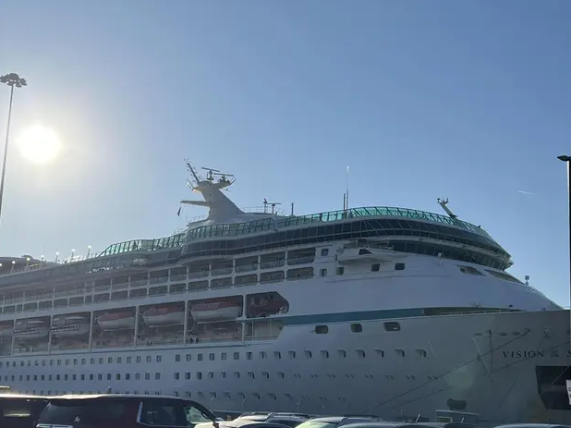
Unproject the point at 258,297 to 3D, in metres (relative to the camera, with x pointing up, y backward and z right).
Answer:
(-3.92, -38.09, -1.28)

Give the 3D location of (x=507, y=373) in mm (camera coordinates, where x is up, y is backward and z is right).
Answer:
(-5677, -28977, 7842)

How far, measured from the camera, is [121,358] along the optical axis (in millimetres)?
43390

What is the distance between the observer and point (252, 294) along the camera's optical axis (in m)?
38.1

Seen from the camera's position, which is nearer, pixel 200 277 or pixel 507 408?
pixel 507 408

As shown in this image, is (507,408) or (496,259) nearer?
(507,408)

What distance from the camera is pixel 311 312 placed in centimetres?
3444

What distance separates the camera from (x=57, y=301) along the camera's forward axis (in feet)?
165

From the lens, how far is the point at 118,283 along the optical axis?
46.5 metres

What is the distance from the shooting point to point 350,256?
1364 inches

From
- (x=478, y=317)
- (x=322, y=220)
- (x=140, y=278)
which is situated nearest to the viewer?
(x=478, y=317)

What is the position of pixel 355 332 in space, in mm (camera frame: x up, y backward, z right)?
(-4753, -32601, 2778)

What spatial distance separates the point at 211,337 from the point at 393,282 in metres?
10.8

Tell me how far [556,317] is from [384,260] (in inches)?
320

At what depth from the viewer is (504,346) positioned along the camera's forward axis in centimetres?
2886

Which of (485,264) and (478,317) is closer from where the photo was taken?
(478,317)

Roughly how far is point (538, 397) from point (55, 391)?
29663mm

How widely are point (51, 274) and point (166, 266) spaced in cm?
1154

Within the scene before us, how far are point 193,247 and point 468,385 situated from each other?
16656 millimetres

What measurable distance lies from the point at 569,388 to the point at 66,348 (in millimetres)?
34646

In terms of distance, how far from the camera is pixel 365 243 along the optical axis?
114 ft

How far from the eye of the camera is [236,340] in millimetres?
37184

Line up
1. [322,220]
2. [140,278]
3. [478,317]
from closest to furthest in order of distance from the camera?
[478,317], [322,220], [140,278]
